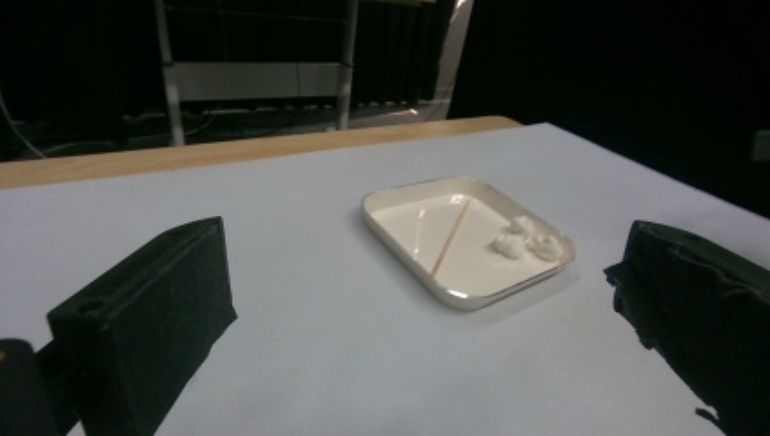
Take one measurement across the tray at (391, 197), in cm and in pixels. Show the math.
Actual span ~ 15.5 cm
Edge pixels: (386, 188), (529, 286)
Span in the image = sqrt((529 - 386)**2 + (286 - 188)**2) = 173 px
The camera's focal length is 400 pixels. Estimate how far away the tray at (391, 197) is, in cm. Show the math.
Depth = focal length * actual span / span in the image = 400 * 15.5 / 173 = 35.8 cm
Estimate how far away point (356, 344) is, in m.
0.243
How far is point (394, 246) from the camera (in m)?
0.307
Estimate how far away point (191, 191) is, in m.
0.358
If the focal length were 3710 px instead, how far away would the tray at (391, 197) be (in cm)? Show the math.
Depth = focal length * actual span / span in the image = 3710 * 15.5 / 173 = 332.4 cm
